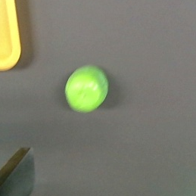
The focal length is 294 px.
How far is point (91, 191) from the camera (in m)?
0.606
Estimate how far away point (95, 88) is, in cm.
49.5
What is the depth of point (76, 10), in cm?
53.1
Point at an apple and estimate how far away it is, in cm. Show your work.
Pixel: (87, 89)
Edge pixels: (69, 105), (103, 72)
Span in the image = sqrt((103 - 69)^2 + (105 - 72)^2) = 47 px
Real span: about 8.4 cm
Distance from the camera = focal length * real span / span in the image = 294 * 8.4 / 47 = 52.5 cm
